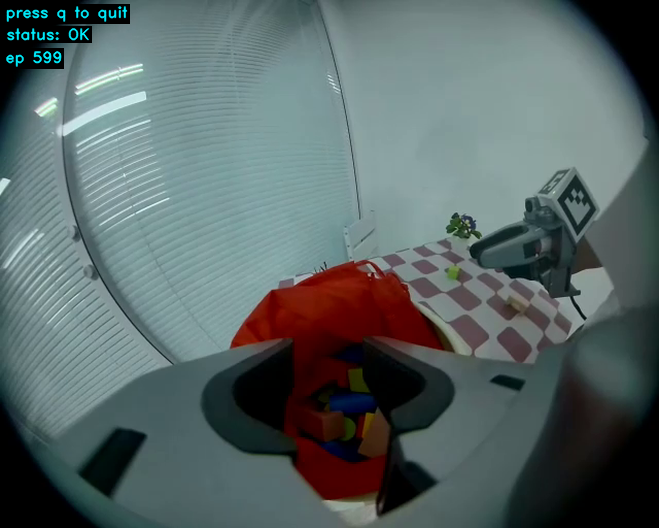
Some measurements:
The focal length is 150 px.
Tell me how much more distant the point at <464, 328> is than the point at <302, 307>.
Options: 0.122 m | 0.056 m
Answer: 0.122 m
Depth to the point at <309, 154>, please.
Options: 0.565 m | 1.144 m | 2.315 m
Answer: 0.565 m
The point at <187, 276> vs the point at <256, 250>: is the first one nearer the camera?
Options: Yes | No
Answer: Yes
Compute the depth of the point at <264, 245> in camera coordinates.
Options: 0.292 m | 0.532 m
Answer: 0.532 m
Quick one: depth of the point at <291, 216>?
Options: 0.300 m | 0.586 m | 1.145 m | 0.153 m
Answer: 0.586 m
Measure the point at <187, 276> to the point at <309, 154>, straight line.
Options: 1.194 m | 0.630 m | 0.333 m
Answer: 0.630 m
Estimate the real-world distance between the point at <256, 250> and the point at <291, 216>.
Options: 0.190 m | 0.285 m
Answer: 0.190 m
